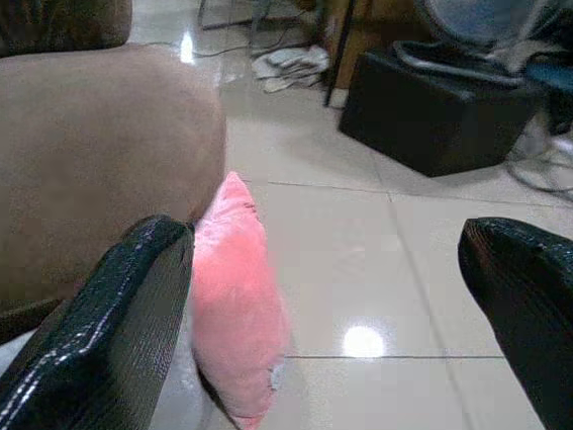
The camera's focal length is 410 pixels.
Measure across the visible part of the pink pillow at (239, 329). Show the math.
Real size ≈ 36.2 cm
Endpoints: (208, 212), (263, 417)
Apparent size = √((263 − 208)² + (417 − 212)²) = 212 px
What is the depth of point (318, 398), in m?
0.78
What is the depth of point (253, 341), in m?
0.63
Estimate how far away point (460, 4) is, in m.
1.18
